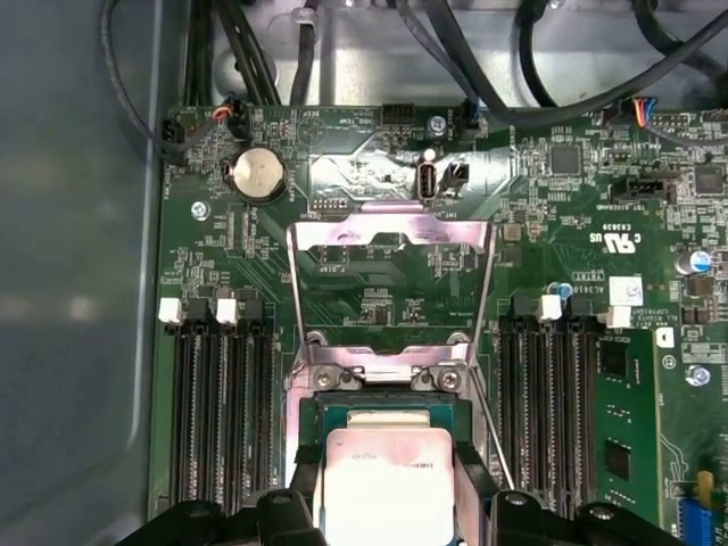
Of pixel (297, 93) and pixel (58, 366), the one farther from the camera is pixel (297, 93).
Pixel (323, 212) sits 0.18 metres from the camera.
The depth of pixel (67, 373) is 0.13 metres.
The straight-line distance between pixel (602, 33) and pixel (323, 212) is 0.15 metres.
